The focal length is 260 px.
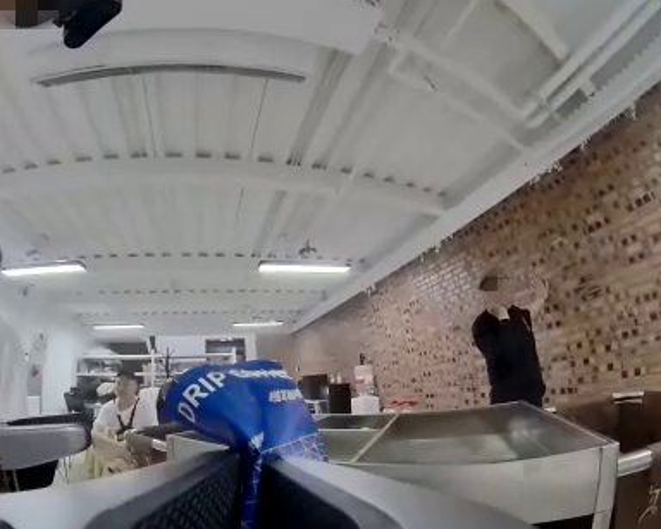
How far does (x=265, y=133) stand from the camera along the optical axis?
188.7 centimetres

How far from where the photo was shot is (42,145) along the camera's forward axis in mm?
1171

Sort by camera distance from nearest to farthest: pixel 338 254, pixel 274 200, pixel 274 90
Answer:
pixel 274 90, pixel 274 200, pixel 338 254

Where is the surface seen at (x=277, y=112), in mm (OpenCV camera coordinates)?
(-315, -1080, 1754)

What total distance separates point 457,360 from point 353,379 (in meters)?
2.092

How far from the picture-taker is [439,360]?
284.5cm

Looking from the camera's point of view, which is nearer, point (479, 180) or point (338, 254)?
point (479, 180)

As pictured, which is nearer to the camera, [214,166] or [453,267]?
[214,166]

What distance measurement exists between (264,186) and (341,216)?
3.928ft

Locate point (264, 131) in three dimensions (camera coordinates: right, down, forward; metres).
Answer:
(-0.445, -1.009, 1.870)

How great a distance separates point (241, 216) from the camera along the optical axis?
2733 mm

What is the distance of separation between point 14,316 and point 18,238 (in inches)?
64.57

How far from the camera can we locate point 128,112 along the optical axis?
4.390ft

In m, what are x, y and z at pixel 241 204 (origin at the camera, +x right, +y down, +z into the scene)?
(-0.867, -0.635, 2.556)

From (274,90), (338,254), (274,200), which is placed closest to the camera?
(274,90)

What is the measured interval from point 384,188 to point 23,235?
4.119 meters

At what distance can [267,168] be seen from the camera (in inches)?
83.43

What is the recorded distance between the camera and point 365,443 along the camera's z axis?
473 mm

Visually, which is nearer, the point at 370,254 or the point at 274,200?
the point at 274,200

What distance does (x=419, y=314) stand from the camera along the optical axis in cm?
321.1

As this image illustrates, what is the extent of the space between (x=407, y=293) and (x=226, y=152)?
263.5cm

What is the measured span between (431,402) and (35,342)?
6.116 m

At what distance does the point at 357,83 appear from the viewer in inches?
66.22
